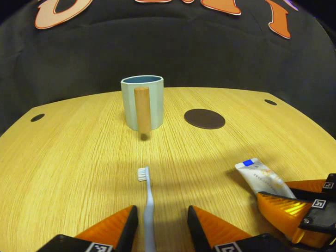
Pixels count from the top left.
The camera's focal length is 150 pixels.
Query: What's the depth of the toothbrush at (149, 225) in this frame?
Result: 12.6cm
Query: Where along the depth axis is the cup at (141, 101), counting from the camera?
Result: 23.4cm
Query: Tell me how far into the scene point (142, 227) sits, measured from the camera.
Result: 12.3cm
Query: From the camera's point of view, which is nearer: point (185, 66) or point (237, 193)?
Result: point (237, 193)
